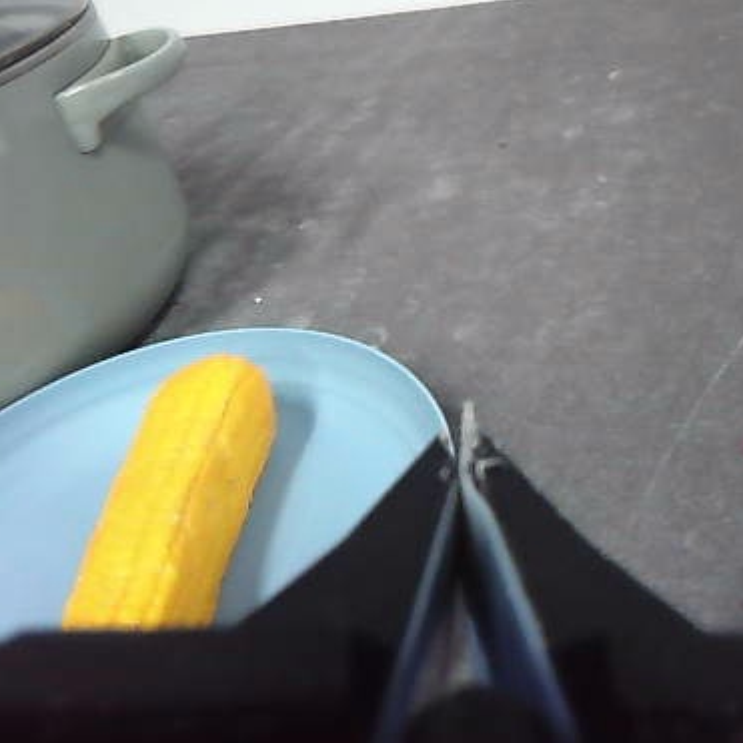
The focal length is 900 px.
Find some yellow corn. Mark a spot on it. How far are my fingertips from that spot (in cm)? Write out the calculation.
Where the fingertips would meet: at (461, 455), depth ≈ 13.4 cm
Yellow corn: at (177, 505), depth ≈ 26.1 cm
Forward = object depth - fingertip depth = 26.1 - 13.4 = 12.7 cm
Right of the fingertips ≈ -8.2 cm
Down from the fingertips ≈ 3.9 cm
Straight-line distance = √(forward² + right² + down²) = √(12.7² + (-8.2)² + 3.9²) = 15.6 cm
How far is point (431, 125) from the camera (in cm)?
56.9
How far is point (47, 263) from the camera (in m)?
0.34
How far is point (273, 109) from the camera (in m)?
0.64
